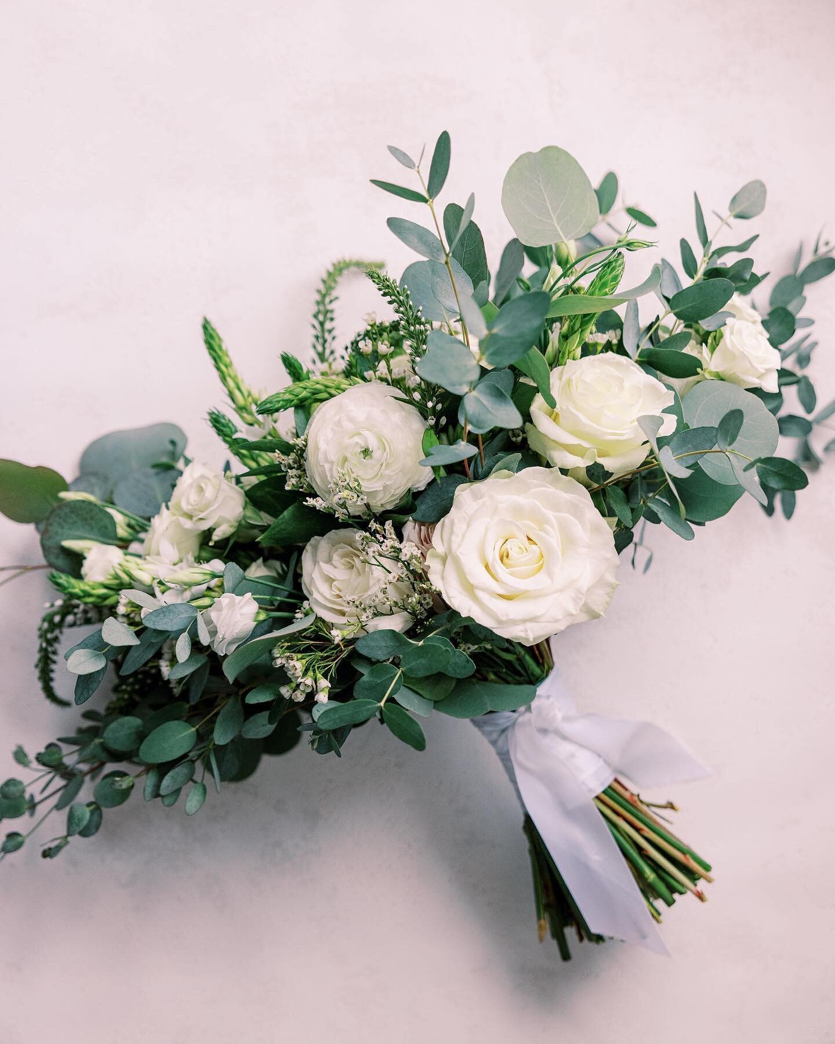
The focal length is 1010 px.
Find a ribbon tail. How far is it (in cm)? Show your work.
Position in the image: (578, 840)
Endpoints: (514, 725), (656, 952)
Apparent span = √((656 - 514)² + (952 - 725)²) = 268 px
True span ≈ 15.3 cm
Depth = focal length × true span / apparent span = 1010 × 15.3 / 268 = 57.7 cm
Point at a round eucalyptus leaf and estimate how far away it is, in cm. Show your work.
Position in the image: (133, 450)
Endpoints: (80, 464), (185, 437)
Apparent span = √((185 - 80)² + (464 - 437)²) = 108 px
True span ≈ 6.9 cm
Depth = focal length × true span / apparent span = 1010 × 6.9 / 108 = 64.5 cm
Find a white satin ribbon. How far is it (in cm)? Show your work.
Position in the image: (569, 793)
Endpoints: (548, 675), (654, 951)
Apparent span = √((654 - 548)² + (951 - 675)²) = 296 px
True span ≈ 17.1 cm
Depth = focal length × true span / apparent span = 1010 × 17.1 / 296 = 58.3 cm
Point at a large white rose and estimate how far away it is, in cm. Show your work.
Position in the image: (524, 555)
Endpoints: (432, 543), (616, 566)
Apparent span = √((616 - 432)² + (566 - 543)²) = 185 px
True span ≈ 8.3 cm
Depth = focal length × true span / apparent span = 1010 × 8.3 / 185 = 45.3 cm
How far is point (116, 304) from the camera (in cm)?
67.3
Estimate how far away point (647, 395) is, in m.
0.47
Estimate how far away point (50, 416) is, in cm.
67.2
